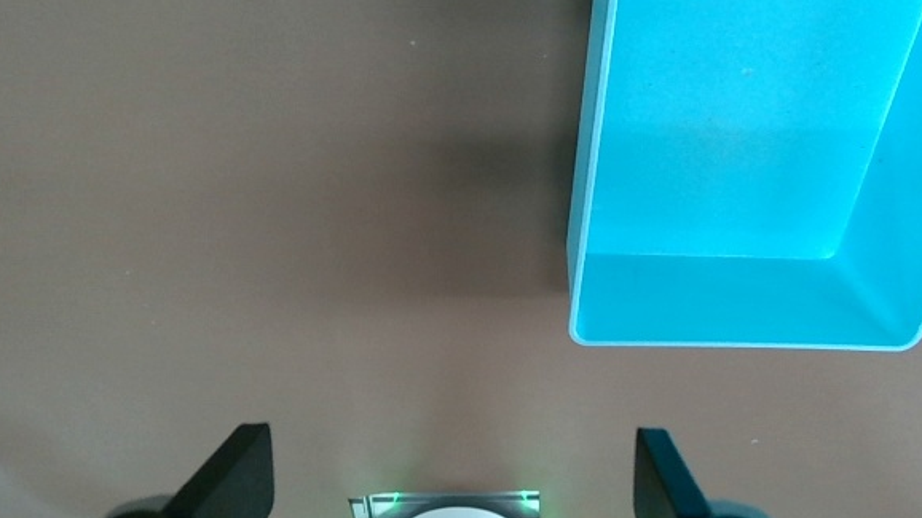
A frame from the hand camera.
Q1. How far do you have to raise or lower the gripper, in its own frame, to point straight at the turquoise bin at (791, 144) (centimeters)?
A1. 8.1 cm up

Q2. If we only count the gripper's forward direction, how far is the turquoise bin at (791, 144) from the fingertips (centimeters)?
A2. 29.4 cm

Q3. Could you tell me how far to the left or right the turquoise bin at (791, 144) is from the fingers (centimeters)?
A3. 22.7 cm to the right

